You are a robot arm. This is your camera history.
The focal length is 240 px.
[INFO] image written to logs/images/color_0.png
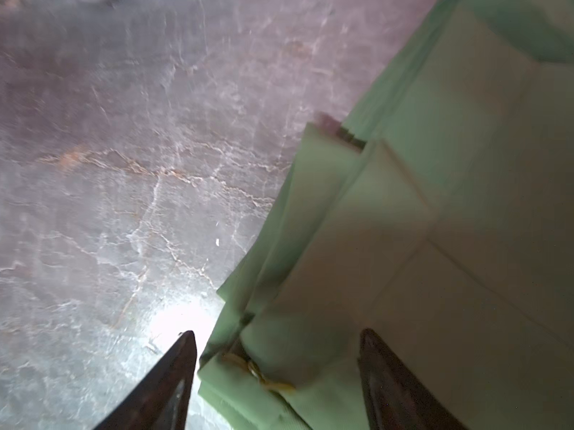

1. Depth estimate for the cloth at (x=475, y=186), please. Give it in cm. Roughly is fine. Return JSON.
{"result_cm": 11}
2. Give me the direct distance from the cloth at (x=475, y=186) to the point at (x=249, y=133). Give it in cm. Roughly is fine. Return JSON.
{"result_cm": 11}
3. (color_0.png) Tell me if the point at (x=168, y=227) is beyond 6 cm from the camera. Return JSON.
{"result": true}
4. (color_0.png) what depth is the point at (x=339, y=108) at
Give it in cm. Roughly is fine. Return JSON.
{"result_cm": 13}
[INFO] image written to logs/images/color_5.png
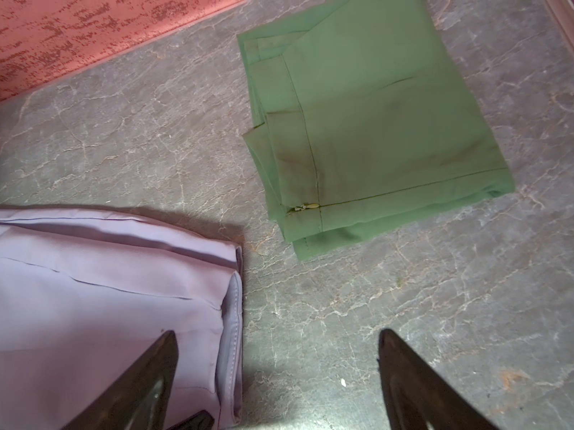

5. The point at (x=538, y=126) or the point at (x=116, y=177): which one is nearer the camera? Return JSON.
{"result": "point at (x=538, y=126)"}
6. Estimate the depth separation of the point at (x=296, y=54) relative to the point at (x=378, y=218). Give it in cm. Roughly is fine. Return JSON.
{"result_cm": 3}
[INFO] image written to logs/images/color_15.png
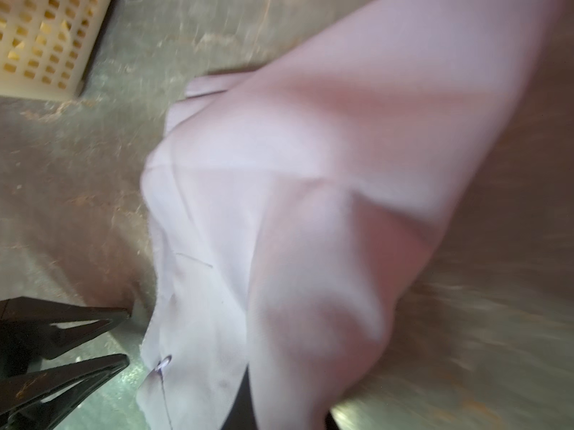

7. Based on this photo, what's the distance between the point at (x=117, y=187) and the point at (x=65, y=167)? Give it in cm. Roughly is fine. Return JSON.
{"result_cm": 10}
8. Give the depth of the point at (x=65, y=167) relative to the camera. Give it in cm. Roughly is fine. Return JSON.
{"result_cm": 27}
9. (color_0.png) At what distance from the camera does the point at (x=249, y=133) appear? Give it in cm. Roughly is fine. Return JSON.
{"result_cm": 14}
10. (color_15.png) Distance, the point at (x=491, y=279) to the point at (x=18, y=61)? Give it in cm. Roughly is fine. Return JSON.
{"result_cm": 38}
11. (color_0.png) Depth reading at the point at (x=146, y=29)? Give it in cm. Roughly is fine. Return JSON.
{"result_cm": 14}
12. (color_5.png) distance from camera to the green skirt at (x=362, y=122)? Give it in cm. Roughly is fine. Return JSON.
{"result_cm": 23}
